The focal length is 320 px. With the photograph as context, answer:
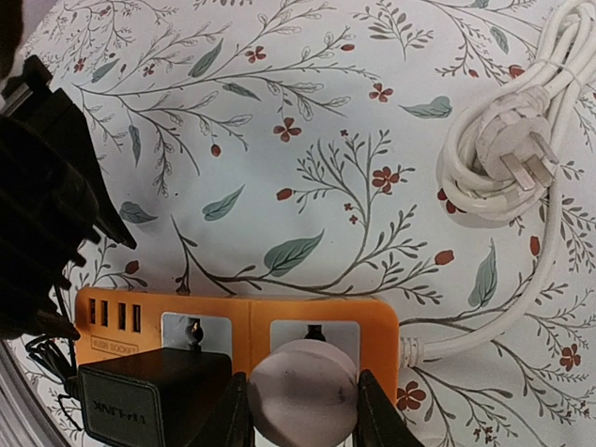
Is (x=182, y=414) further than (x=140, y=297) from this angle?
No

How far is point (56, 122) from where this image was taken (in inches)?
3.64

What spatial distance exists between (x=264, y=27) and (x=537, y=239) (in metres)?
0.206

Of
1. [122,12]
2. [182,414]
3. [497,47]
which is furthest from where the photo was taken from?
[122,12]

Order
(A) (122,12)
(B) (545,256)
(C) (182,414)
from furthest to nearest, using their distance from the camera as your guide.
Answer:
(A) (122,12) → (B) (545,256) → (C) (182,414)

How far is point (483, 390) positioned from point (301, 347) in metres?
0.100

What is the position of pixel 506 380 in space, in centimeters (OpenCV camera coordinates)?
(9.9, 7.5, 11.7)

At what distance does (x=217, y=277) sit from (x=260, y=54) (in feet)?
0.447

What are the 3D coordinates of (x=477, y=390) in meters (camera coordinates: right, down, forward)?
(0.084, 0.078, 0.120)

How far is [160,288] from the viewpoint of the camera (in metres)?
0.164

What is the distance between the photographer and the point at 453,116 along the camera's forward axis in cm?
14.8

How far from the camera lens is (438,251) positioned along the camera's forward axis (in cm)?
13.7

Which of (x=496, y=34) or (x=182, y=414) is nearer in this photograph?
(x=182, y=414)

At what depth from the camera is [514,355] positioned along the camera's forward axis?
119 millimetres

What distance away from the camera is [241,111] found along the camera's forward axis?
17.5 centimetres

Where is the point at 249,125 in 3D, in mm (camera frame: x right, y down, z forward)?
(-27, -55, 172)

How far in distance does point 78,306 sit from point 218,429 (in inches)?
4.74

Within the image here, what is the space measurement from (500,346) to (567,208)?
0.079 meters

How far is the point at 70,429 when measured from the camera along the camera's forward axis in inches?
6.32

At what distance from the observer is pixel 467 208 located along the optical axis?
13.3cm

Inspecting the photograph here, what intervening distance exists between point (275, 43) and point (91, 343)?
202 millimetres

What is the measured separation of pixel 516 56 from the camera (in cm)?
14.5
